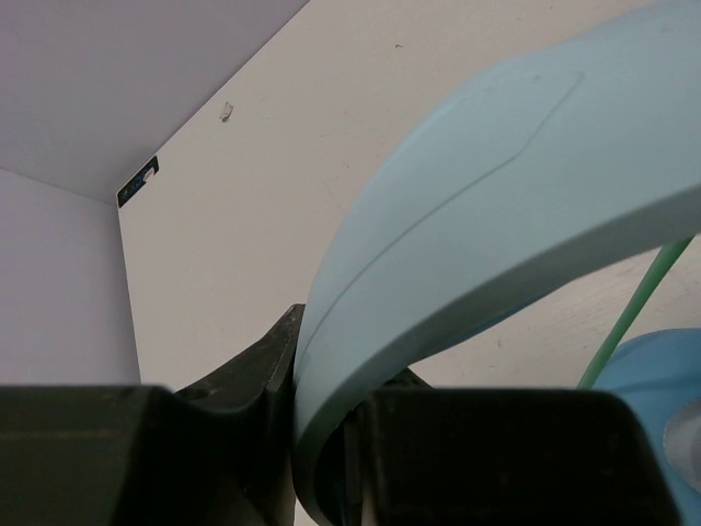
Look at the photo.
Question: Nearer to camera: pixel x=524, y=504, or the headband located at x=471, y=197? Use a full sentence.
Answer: Of pixel x=524, y=504 and the headband located at x=471, y=197, the camera is closer to pixel x=524, y=504.

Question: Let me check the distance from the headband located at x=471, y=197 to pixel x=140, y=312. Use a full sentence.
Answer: The distance separating the headband located at x=471, y=197 and pixel x=140, y=312 is roughly 0.637 m.

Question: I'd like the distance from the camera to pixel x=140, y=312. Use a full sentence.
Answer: Pixel x=140, y=312 has a depth from the camera of 0.617 m.

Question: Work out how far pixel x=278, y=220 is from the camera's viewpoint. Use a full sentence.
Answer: The camera is separated from pixel x=278, y=220 by 0.504 m.

